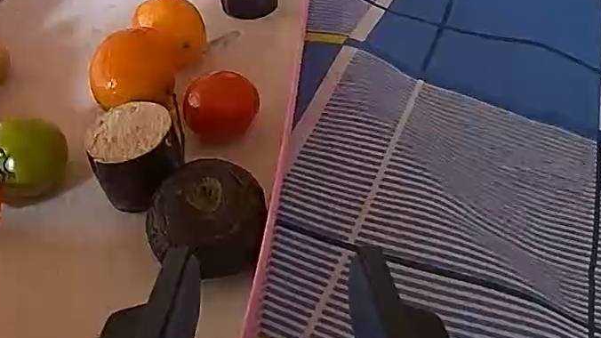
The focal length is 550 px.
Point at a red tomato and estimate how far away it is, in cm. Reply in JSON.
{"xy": [222, 100], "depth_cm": 21.2}
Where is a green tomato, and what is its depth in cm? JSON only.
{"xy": [25, 153], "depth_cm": 19.0}
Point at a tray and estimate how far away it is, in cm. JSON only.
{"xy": [25, 293], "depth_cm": 17.3}
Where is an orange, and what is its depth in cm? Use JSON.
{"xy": [173, 16], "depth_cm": 24.6}
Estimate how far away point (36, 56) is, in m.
0.28
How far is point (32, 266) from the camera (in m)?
0.18
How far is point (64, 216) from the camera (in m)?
0.20
